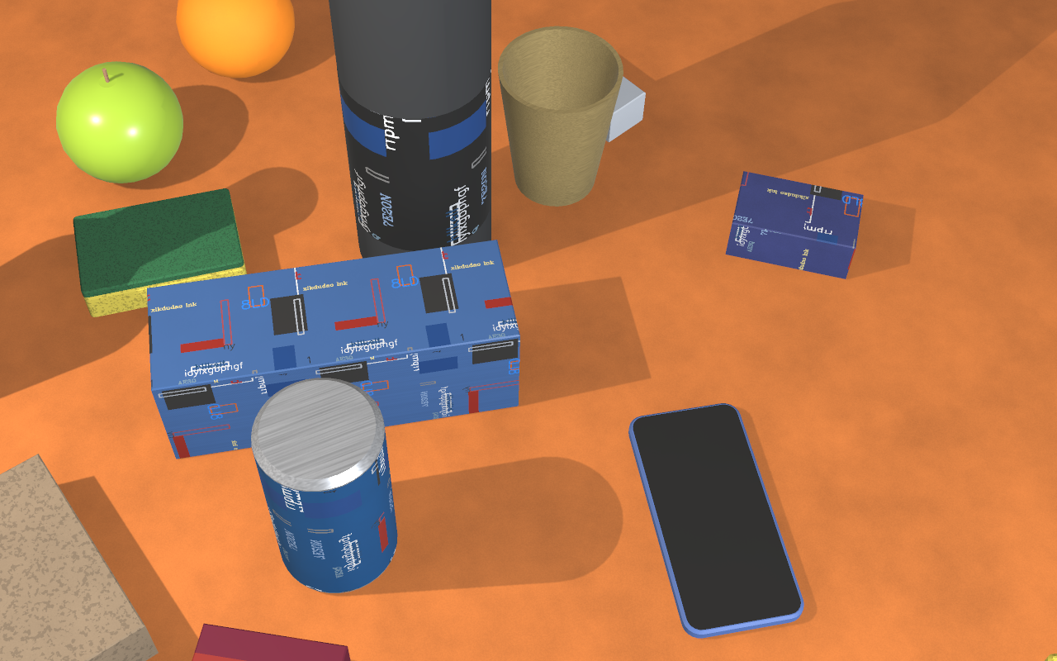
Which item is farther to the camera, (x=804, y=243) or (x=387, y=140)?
(x=804, y=243)

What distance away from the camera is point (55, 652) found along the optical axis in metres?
0.695

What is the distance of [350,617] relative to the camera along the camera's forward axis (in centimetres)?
74.8

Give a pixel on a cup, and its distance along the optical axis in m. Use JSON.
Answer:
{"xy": [558, 137], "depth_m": 0.861}

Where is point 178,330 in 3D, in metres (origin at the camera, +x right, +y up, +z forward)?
(-0.197, 0.000, 0.769)

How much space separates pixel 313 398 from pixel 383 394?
108 mm

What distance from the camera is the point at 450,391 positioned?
80.3cm

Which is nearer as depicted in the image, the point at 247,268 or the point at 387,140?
the point at 387,140

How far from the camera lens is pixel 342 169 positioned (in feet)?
3.092

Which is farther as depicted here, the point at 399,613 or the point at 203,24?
the point at 203,24

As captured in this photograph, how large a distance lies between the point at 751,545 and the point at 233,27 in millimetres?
492

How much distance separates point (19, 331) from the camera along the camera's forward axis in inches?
33.71

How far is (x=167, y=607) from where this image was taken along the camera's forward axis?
0.749m

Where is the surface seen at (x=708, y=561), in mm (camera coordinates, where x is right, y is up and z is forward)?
(100, -129, 764)

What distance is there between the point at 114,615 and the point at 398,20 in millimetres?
340

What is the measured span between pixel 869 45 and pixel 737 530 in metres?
0.435

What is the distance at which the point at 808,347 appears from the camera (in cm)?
86.2

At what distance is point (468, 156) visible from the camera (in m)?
0.800
